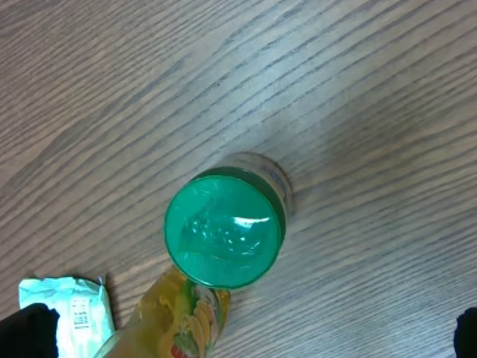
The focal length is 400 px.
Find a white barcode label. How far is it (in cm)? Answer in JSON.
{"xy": [80, 303], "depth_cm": 30.7}
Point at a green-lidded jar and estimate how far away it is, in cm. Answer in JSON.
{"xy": [227, 212], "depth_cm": 21.1}
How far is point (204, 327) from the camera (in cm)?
26.0
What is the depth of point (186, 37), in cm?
27.7
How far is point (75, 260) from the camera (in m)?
0.32
